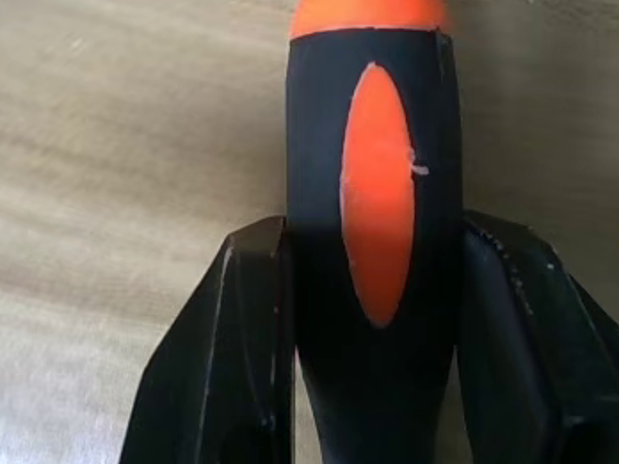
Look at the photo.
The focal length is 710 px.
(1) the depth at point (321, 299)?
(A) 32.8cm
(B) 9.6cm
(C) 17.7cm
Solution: (B)
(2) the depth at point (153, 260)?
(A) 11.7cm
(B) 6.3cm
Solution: (A)
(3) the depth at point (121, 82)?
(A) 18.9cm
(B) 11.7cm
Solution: (B)
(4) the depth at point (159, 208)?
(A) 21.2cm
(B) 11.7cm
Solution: (B)
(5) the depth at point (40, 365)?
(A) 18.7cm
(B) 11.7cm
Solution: (B)
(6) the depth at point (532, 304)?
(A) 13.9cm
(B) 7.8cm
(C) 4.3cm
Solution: (B)
